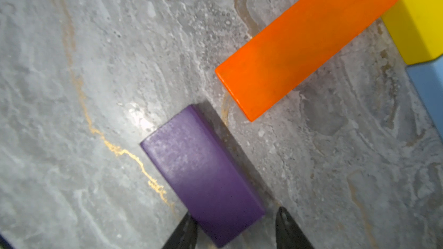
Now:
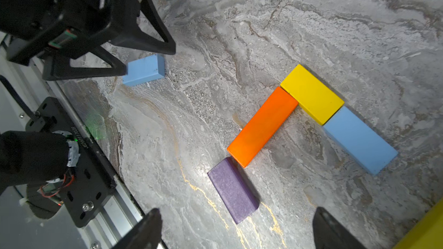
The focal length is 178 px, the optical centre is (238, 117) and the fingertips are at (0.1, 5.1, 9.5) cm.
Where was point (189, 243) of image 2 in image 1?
out of view
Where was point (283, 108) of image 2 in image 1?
[365, 4]
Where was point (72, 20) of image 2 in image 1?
out of view
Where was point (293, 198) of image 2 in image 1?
[326, 190]
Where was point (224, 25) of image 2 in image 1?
out of view
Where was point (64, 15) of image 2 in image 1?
out of view
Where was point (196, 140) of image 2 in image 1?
[130, 38]
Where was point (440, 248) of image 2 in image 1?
out of view
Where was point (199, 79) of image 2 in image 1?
out of view
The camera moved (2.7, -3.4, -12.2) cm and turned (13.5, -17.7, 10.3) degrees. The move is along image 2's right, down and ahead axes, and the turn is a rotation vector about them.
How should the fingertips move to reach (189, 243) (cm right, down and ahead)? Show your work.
In image 1: out of view, so can't triangulate
Depth by eye ≈ 21.4 cm
Right of the camera ≈ -5.9 cm
Down from the camera ≈ 14.2 cm
From the fingertips = (right, down, depth) - fingertips = (-5.9, 14.2, 21.4) - (0.1, 5.1, 9.5) = (-6.0, 9.1, 11.9) cm
Would the fingertips close on that exact spot? no
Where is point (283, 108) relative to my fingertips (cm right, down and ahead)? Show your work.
In image 1: (365, 4)
Lens distortion: small
Corrected for the turn = (365, 4) rotated by (-13.5, 17.7, -10.3) degrees = (418, 6)
Parallax in x = 418 - 283 = 135 px
Pixels from centre = 418 - 238 = 180 px
Depth = (focal length × move right - pixels from centre × move ahead) / parallax = (178 × 2.7 - 180 × (-12.2)) / 135 = (480.6 - (-2196)) / 135 = 2676.6 / 135 = 19.8 cm
Right of the camera = (x - centre x) × depth / focal length = (283 - 238) × 19.8 / 178 = 5.0 cm
Down from the camera = (y - centre y) × depth / focal length = (108 - 117) × 19.8 / 178 = -1.0 cm
From the fingertips = (right, down, depth) - fingertips = (5.0, -1.0, 19.8) - (0.1, 5.1, 9.5) = (4.9, -6.1, 10.3) cm
Would the fingertips close on that exact spot? no
